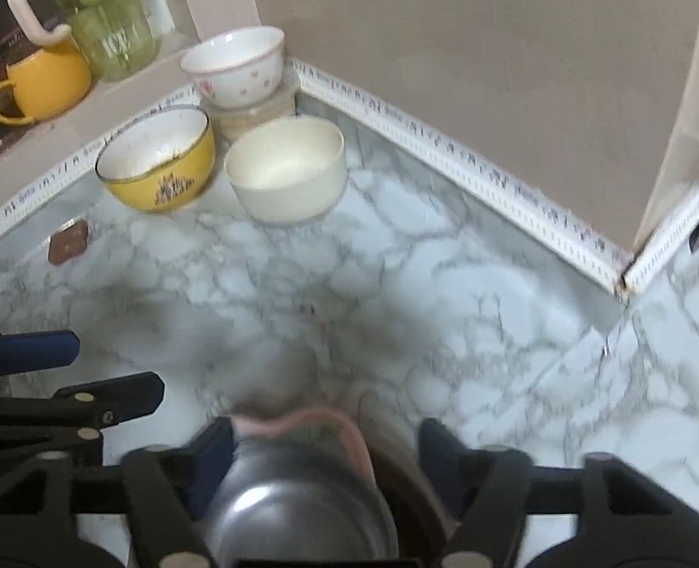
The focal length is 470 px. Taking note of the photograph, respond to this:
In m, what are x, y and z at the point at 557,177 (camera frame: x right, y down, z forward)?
(0.141, -0.074, 0.300)

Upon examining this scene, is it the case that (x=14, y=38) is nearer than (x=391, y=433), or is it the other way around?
(x=391, y=433)

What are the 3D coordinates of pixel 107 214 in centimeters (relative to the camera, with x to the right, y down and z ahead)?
(-28.0, -8.5, 50.6)

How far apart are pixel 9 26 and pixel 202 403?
1.549ft

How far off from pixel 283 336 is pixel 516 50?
26.5 centimetres

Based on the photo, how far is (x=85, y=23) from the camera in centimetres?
41.0

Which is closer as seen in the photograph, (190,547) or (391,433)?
(190,547)

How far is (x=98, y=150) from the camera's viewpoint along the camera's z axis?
488 millimetres

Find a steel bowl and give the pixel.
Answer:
(300, 515)

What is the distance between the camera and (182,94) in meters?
0.52

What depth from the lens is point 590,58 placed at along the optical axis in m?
0.22

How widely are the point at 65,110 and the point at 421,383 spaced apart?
18.61 inches

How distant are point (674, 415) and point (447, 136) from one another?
0.28 m

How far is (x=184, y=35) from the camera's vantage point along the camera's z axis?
0.52 meters

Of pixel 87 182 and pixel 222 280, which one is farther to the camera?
pixel 87 182

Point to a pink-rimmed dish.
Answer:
[339, 431]

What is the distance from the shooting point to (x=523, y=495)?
7.4cm

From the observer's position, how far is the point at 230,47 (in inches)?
18.84

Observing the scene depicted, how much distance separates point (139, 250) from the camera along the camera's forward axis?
45.7 cm
